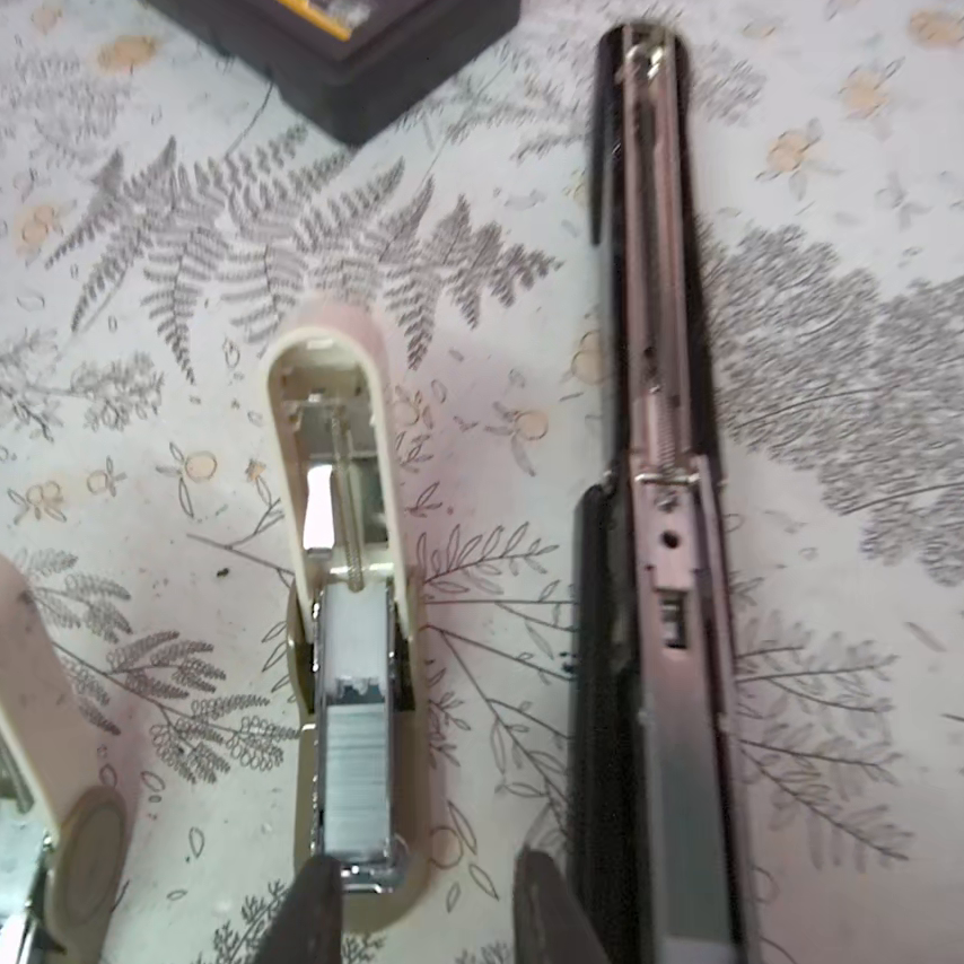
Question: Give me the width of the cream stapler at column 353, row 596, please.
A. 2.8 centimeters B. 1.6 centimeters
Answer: A

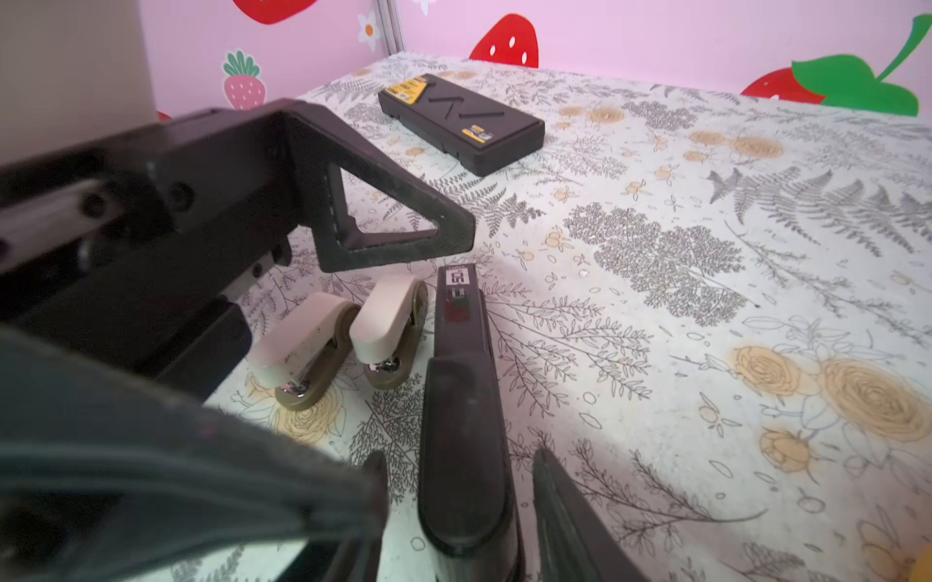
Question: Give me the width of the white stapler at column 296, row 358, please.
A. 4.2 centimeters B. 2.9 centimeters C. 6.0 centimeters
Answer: A

